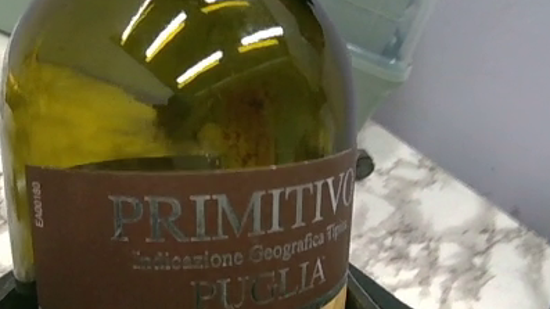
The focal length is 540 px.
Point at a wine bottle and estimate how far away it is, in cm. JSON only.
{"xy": [178, 108], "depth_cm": 8.6}
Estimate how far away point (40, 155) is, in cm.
9.2
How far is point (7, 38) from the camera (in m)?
0.532
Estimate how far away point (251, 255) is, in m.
0.090
